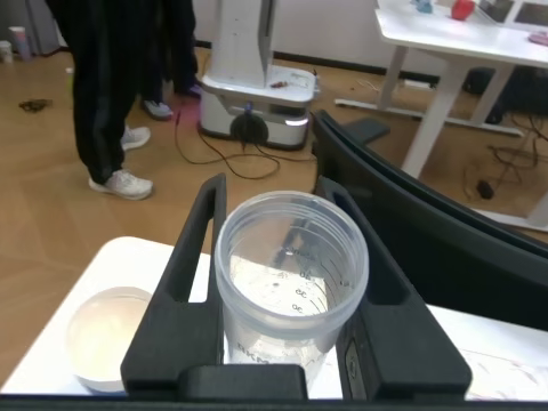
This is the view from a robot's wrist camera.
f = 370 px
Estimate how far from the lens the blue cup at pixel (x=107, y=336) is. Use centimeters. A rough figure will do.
25 centimeters

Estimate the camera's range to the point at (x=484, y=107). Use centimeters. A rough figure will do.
239 centimeters

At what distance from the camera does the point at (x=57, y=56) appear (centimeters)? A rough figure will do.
251 centimeters

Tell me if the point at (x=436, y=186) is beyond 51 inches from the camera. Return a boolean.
true

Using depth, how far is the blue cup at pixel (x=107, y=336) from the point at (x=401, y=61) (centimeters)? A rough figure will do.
238 centimeters

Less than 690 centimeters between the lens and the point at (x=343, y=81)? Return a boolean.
true

